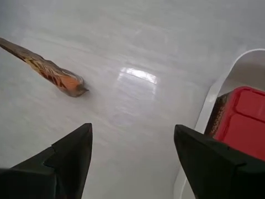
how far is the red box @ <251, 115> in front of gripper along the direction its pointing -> 4.4cm
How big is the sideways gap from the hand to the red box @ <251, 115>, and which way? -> Right by 10.6cm
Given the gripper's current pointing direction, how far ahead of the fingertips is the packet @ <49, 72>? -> 10.8cm
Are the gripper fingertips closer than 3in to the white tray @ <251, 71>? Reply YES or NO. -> NO
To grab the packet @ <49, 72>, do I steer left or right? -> Left
